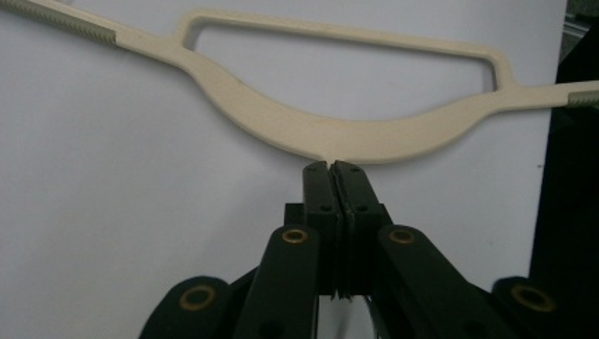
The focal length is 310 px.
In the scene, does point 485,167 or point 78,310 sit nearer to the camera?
point 78,310

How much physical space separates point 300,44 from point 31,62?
0.403 feet

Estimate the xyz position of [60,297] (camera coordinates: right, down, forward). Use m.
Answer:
(-0.085, 0.045, 0.108)

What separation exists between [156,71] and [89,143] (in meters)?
0.042

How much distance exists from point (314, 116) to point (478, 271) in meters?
0.085

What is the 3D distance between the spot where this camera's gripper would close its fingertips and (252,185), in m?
0.030

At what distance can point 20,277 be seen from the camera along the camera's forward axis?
110mm

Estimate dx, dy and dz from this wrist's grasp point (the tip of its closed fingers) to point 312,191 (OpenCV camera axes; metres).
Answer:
(-0.006, -0.001, -0.027)

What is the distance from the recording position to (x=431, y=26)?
5.97 inches

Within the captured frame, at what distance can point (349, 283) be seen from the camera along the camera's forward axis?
0.079 metres

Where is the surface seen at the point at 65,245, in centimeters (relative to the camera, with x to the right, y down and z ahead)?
(-8.8, 2.8, 11.4)

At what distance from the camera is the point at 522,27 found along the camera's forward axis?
15.3 cm

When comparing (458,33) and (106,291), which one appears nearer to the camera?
(106,291)

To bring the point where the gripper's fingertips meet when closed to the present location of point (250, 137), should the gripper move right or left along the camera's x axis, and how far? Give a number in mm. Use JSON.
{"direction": "left", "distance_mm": 28}

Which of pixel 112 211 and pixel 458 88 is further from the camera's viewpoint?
pixel 458 88

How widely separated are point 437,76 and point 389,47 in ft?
0.087

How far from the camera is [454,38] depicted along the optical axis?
0.149 meters

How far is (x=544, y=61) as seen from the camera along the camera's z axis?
0.146 metres

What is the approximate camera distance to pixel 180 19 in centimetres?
14.8

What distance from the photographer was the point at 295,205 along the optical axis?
3.55 inches

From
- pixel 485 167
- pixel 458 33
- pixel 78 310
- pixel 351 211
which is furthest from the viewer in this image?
pixel 458 33

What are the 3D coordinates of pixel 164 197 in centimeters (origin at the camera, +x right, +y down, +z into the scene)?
(-5.3, 1.1, 12.1)

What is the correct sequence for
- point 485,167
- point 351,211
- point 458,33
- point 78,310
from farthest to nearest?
1. point 458,33
2. point 485,167
3. point 78,310
4. point 351,211

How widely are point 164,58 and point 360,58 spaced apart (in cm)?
9.0

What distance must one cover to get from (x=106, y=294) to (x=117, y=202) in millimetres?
34

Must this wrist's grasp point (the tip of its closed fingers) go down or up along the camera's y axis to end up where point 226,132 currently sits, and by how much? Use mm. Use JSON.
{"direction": "up", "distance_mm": 23}

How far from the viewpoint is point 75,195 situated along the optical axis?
120 millimetres
